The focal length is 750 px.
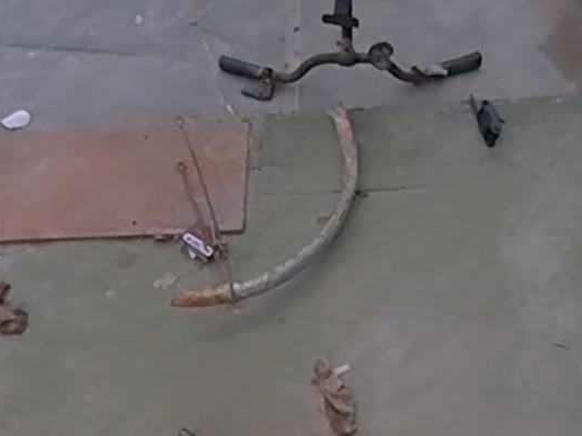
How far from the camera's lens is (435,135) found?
1.448 metres

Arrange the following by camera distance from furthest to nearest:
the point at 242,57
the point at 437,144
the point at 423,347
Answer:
the point at 242,57 → the point at 437,144 → the point at 423,347

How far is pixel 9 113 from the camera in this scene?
1610 mm

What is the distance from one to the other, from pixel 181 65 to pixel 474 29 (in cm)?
61.9

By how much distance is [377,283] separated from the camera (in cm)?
135.6

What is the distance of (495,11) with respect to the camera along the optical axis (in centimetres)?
157.1

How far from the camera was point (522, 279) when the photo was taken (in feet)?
4.313

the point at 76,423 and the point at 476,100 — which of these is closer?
the point at 76,423

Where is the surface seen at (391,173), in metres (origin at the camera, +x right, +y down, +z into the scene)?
(0.192, -0.084, 1.420)

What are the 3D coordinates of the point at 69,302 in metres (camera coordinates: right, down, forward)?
(-0.411, 0.158, 1.410)

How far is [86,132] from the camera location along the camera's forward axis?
1.556m

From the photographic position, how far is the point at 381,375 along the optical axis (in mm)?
1282

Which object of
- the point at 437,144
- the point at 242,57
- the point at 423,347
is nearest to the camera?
the point at 423,347

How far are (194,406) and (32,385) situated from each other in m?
0.306

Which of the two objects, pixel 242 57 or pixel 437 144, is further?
pixel 242 57

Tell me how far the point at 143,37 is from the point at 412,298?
828 mm

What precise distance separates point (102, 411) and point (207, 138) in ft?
1.812

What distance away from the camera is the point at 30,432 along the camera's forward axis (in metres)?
1.322

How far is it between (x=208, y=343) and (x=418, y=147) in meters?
0.542

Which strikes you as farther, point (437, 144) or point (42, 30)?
point (42, 30)

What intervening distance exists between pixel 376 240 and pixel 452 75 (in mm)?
389

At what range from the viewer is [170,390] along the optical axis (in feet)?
4.295

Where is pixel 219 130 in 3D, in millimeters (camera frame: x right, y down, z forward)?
(-142, -175, 1509)
